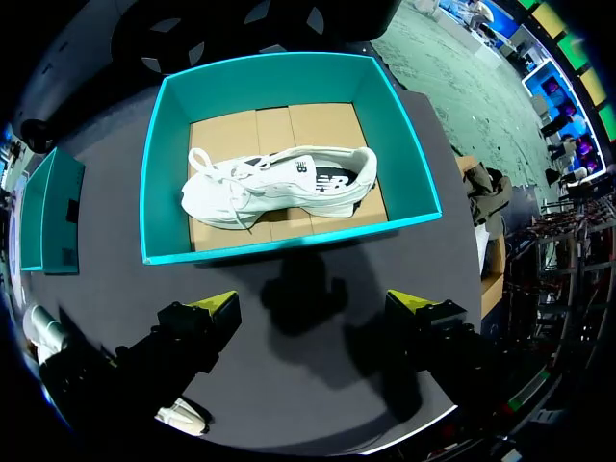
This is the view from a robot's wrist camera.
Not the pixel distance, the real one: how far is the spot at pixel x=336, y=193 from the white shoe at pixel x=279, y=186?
0.071 meters.
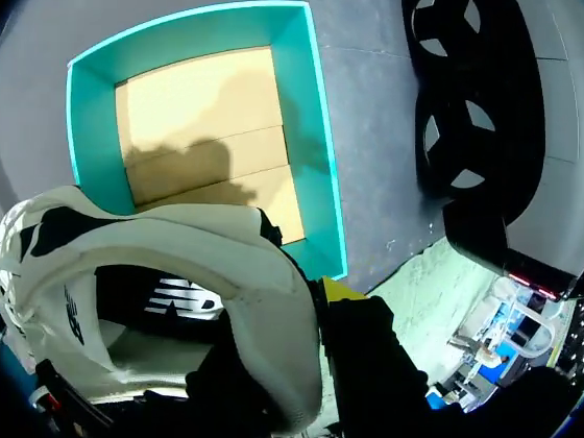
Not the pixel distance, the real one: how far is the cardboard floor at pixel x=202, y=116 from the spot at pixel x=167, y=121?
0.059 meters.
